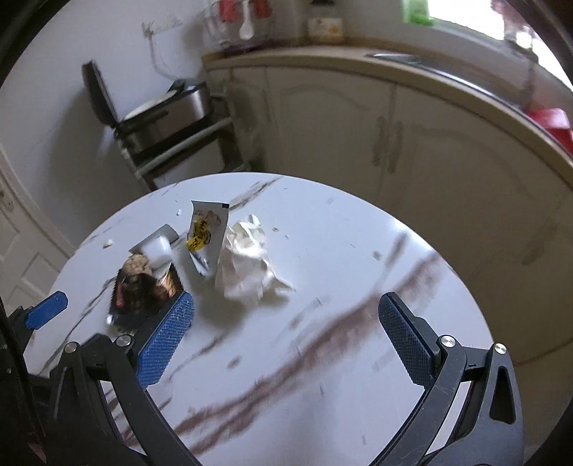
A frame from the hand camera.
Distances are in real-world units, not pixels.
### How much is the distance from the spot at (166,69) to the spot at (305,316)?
approximately 44.9 in

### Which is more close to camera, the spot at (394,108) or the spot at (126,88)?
the spot at (394,108)

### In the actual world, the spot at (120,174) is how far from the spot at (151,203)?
approximately 35.1 in

